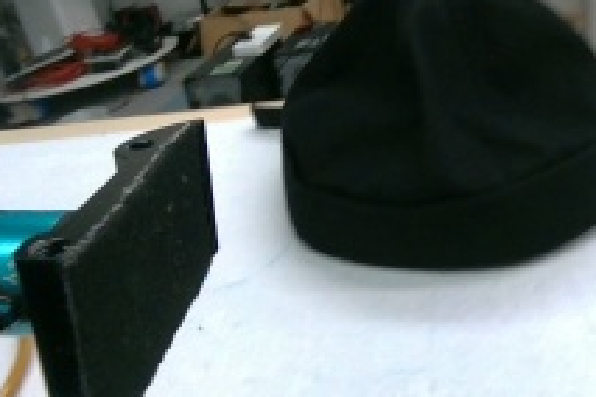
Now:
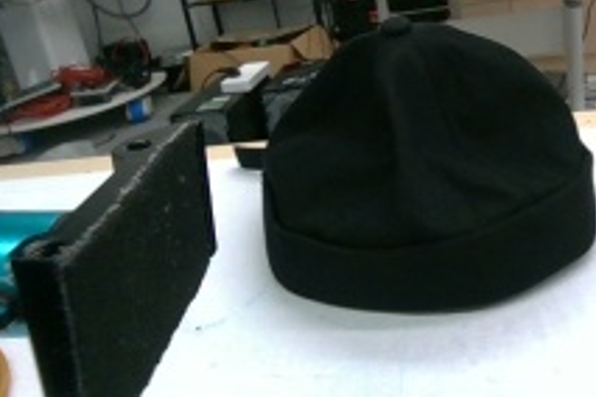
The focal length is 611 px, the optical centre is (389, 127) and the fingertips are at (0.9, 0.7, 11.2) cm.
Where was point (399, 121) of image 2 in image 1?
[424, 75]
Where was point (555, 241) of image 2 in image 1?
[588, 197]
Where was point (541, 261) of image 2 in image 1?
[575, 217]
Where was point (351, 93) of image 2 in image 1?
[371, 48]
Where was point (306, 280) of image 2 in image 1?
[330, 239]
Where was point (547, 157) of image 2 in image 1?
[578, 111]
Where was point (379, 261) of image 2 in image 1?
[406, 218]
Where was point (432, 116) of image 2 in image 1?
[457, 69]
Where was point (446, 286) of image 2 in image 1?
[475, 243]
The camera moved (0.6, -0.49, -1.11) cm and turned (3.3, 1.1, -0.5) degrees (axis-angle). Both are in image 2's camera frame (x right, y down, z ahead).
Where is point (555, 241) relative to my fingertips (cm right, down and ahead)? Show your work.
Same point in image 1: (588, 197)
Lens distortion: small
Without the rotation = (588, 197) rotated by (-3.3, -1.1, 0.5) degrees = (576, 234)
Disparity in x = 576 - 555 = 21 px
Pixels from centre = 576 - 389 = 187 px
Depth = (focal length × move right - pixels from centre × move ahead) / disparity = (611 × 0.6 - 187 × (-1.11)) / 21 = (366.6 - (-207.57)) / 21 = 574.17 / 21 = 27.3 cm
Right of the camera = (x - centre x) × depth / focal length = (555 - 389) × 27.3 / 611 = 7.4 cm
Down from the camera = (y - centre y) × depth / focal length = (241 - 127) × 27.3 / 611 = 5.1 cm
From the fingertips = (right, down, depth) - fingertips = (7.4, 5.1, 27.3) - (0.9, 0.7, 11.2) = (6.5, 4.4, 16.1) cm
Would the fingertips close on that exact spot? no
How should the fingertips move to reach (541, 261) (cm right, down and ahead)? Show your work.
Same point in image 1: (575, 217)
Lens distortion: small
Without the rotation = (575, 217) rotated by (-3.3, -1.1, 0.5) degrees = (563, 254)
Disparity in x = 563 - 541 = 22 px
Pixels from centre = 563 - 389 = 174 px
Depth = (focal length × move right - pixels from centre × move ahead) / disparity = (611 × 0.6 - 174 × (-1.11)) / 22 = (366.6 - (-193.14)) / 22 = 559.74 / 22 = 25.4 cm
Right of the camera = (x - centre x) × depth / focal length = (541 - 389) × 25.4 / 611 = 6.3 cm
Down from the camera = (y - centre y) × depth / focal length = (261 - 127) × 25.4 / 611 = 5.6 cm
From the fingertips = (right, down, depth) - fingertips = (6.3, 5.6, 25.4) - (0.9, 0.7, 11.2) = (5.4, 4.9, 14.2) cm
Would the fingertips close on that exact spot? no
